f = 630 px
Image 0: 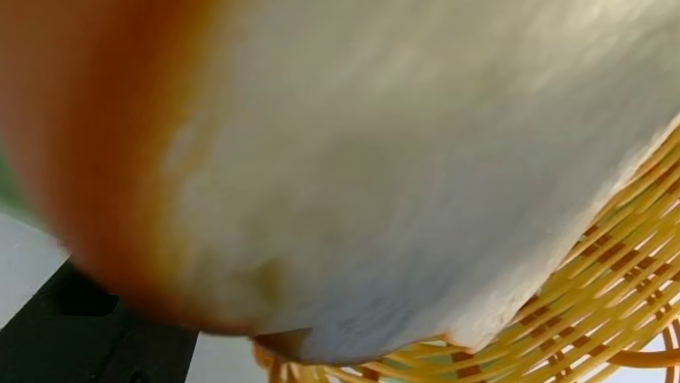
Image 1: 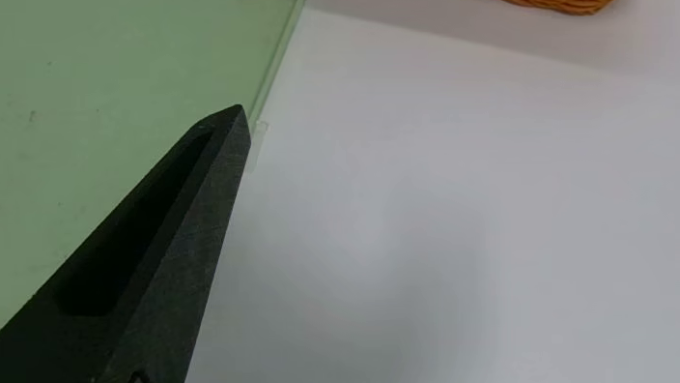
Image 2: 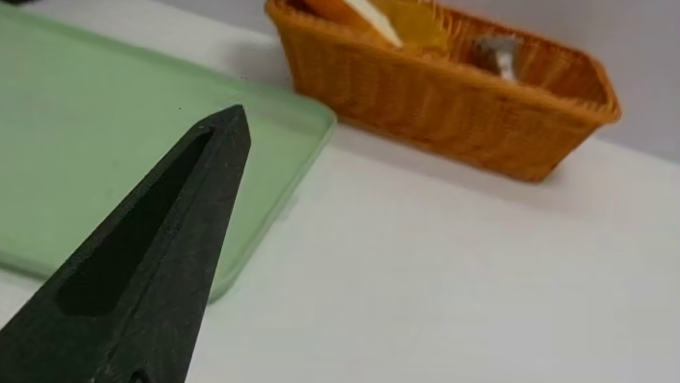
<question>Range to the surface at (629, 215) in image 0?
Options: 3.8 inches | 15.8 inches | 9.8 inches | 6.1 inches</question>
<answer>6.1 inches</answer>
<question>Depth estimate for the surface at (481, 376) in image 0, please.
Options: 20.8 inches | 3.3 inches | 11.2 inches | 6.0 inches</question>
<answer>6.0 inches</answer>
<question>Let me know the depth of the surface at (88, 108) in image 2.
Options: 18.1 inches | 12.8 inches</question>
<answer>18.1 inches</answer>
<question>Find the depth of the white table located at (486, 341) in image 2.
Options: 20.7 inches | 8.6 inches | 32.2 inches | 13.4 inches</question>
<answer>13.4 inches</answer>
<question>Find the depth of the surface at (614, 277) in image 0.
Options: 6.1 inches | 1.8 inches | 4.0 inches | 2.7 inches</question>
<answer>6.1 inches</answer>
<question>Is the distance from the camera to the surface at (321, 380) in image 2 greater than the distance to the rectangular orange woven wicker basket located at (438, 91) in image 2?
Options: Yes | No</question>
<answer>No</answer>
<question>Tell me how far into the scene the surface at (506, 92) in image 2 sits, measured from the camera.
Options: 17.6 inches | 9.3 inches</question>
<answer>17.6 inches</answer>
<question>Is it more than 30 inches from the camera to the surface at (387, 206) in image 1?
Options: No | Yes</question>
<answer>No</answer>
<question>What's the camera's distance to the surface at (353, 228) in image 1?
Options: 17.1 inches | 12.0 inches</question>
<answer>12.0 inches</answer>
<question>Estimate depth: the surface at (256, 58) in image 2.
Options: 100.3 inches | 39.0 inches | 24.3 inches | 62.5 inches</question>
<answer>24.3 inches</answer>
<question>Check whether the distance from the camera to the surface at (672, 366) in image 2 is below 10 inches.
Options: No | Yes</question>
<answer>No</answer>
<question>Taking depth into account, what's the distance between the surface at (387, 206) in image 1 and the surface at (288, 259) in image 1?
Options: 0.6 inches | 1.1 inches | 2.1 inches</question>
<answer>2.1 inches</answer>
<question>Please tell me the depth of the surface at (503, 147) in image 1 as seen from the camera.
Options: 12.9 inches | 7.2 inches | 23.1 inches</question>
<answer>12.9 inches</answer>
